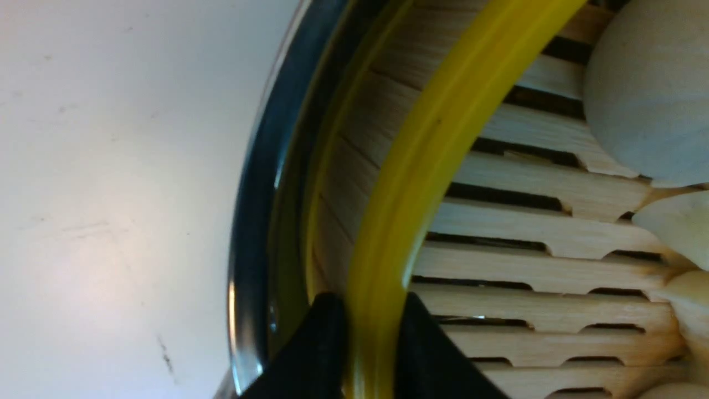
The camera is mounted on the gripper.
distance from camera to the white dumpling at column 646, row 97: 0.113 metres
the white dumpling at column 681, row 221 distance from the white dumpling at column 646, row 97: 0.055 metres
